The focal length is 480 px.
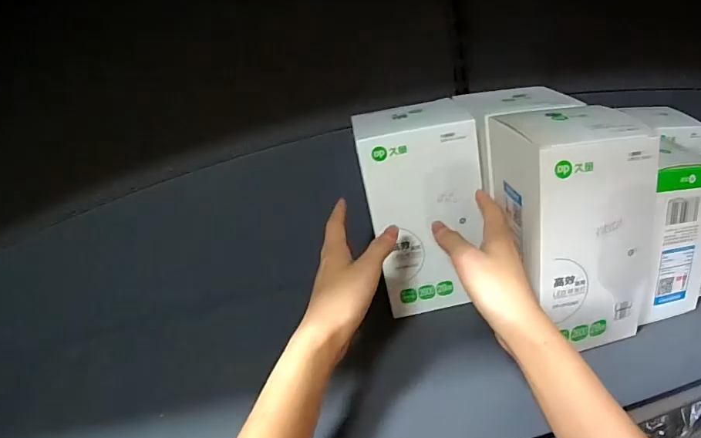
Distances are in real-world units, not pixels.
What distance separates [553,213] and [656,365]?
179 mm

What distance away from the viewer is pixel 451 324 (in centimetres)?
44.1

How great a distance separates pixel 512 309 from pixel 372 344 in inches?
7.30

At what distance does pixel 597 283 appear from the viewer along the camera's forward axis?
1.121ft

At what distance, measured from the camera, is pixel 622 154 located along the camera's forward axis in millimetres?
298

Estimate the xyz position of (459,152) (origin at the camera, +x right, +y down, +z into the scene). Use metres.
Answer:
(0.094, -0.060, 0.411)

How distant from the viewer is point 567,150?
0.299m

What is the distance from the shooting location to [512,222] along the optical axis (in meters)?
0.373

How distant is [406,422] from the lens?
1.151ft

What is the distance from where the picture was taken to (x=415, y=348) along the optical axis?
426mm

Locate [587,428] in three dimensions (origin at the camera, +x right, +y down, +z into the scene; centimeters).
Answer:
(13.8, 12.0, 23.4)

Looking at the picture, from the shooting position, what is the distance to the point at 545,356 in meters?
0.270

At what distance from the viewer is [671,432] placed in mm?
478

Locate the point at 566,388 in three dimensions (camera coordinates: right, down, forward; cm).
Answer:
(13.0, 10.0, 25.3)
